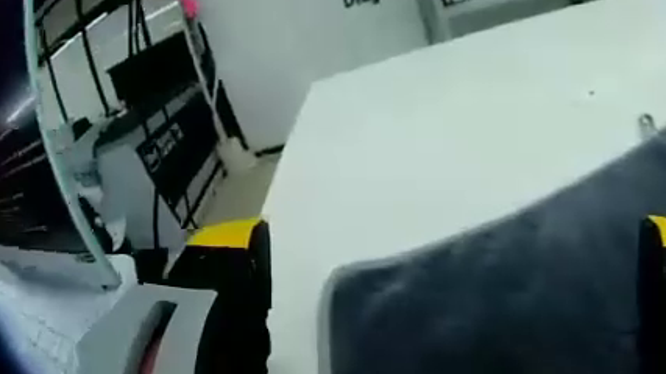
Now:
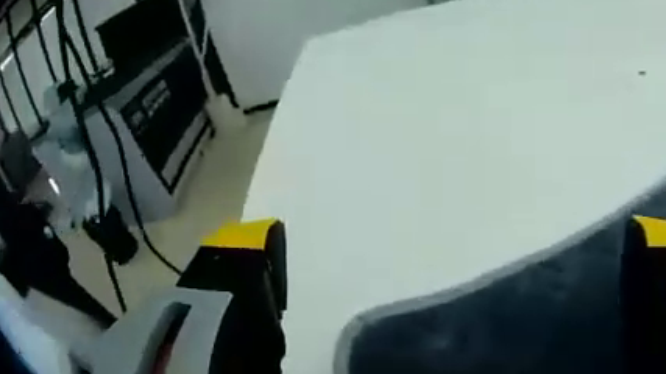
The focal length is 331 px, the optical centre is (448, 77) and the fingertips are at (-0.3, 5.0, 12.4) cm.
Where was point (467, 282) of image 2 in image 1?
[417, 248]
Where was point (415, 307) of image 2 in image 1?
[380, 265]
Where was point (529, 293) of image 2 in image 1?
[466, 255]
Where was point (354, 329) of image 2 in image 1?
[336, 278]
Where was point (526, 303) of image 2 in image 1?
[464, 262]
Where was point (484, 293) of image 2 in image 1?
[429, 255]
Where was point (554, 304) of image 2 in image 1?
[486, 264]
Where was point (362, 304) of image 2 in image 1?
[340, 263]
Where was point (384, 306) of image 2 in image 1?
[359, 262]
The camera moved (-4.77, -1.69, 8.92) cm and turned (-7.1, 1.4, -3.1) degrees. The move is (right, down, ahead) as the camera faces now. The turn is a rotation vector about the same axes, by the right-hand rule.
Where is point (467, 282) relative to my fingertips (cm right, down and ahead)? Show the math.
Match in image 1: (417, 248)
Lens distortion: too large to triangulate
Depth by eye ≈ 17.5 cm
Right of the camera ≈ 1.2 cm
Down from the camera ≈ 12.6 cm
From the fingertips = (right, down, depth) − fingertips = (1.2, 12.6, 17.5) − (-0.3, 5.0, 12.4) = (1.5, 7.6, 5.1) cm
Is that point where the fingertips would close? no
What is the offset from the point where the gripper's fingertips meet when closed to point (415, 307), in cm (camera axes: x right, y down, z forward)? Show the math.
Match in image 1: (380, 265)
Lens distortion: too large to triangulate
Depth by eye ≈ 16.1 cm
Right of the camera ≈ -1.9 cm
Down from the camera ≈ 13.7 cm
From the fingertips = (right, down, depth) − fingertips = (-1.9, 13.7, 16.1) − (-0.3, 5.0, 12.4) = (-1.6, 8.7, 3.7) cm
Is that point where the fingertips would close? no
